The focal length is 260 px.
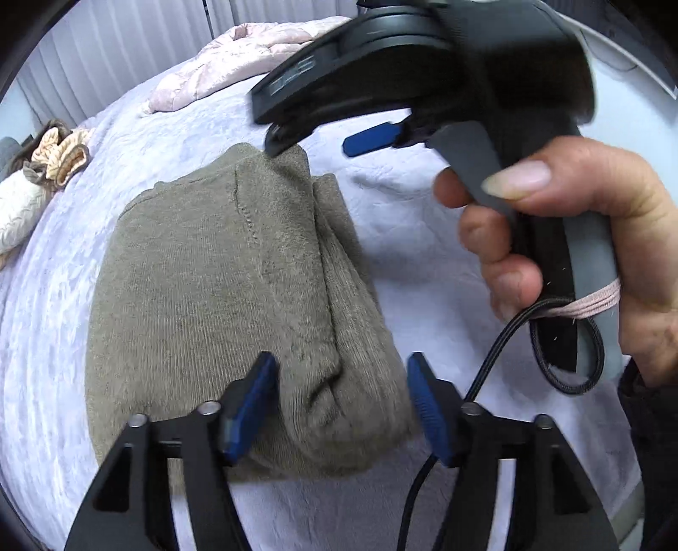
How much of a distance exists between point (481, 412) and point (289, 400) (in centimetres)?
7.8

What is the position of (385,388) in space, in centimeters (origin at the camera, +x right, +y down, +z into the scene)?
(2.0, 4.5, 11.4)

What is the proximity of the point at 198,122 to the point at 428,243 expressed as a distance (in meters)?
0.408

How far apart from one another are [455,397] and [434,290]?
0.103 m

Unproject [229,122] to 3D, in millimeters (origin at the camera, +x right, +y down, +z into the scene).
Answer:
(-162, -243, 298)

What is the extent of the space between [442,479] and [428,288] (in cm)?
12.7

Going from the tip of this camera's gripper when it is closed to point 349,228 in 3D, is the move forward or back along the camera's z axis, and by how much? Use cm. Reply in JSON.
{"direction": "forward", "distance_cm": 5.4}

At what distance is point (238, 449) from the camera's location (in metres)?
0.062

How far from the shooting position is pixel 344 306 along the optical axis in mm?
138

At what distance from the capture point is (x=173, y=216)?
18.6 cm

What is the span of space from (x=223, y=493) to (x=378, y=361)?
92 mm

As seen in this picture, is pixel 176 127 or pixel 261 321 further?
pixel 176 127

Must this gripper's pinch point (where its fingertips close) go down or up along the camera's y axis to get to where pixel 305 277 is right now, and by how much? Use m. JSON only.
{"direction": "up", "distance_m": 0.042}

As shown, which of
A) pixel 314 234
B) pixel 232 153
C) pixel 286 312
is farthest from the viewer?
pixel 232 153

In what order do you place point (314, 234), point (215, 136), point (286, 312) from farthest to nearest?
1. point (215, 136)
2. point (314, 234)
3. point (286, 312)

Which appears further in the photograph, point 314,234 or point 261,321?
point 314,234

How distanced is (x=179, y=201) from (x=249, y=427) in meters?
0.210

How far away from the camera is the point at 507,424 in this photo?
6.3 cm

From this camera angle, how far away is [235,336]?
130mm

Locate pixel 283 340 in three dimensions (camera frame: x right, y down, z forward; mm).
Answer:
(-28, 25, 125)

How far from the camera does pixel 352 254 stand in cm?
17.6

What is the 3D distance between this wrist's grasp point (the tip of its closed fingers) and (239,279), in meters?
0.075

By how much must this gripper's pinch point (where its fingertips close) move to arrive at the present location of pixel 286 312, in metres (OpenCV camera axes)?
(-0.028, -0.024, 0.001)

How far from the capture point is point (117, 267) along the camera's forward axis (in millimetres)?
153

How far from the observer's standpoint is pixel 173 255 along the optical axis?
0.161m

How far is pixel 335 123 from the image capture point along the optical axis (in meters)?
0.274

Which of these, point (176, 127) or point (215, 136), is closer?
point (215, 136)
